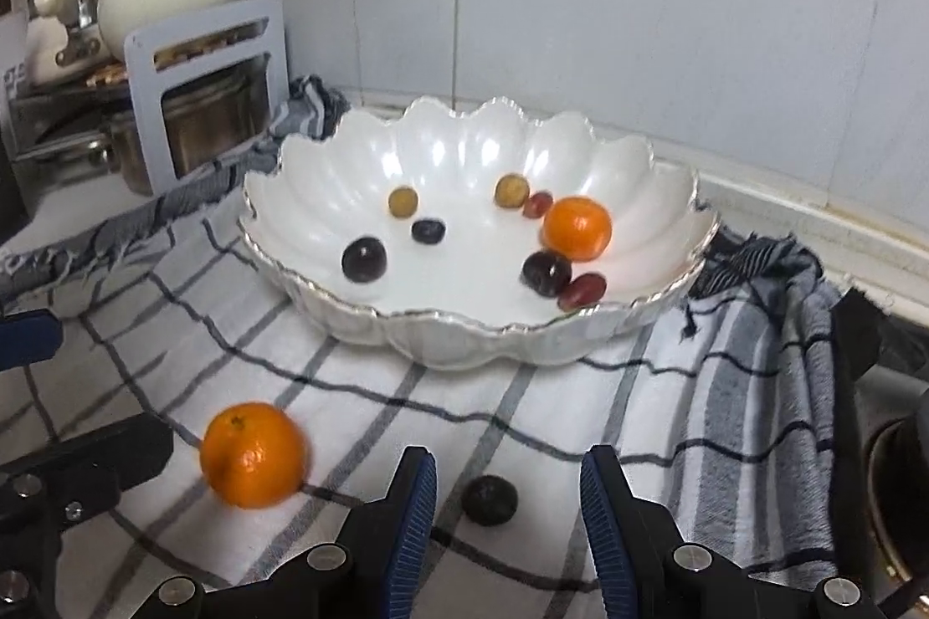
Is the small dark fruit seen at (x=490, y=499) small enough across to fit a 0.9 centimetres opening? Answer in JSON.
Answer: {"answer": false}
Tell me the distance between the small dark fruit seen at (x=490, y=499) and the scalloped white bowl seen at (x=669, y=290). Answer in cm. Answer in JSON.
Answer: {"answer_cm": 12}
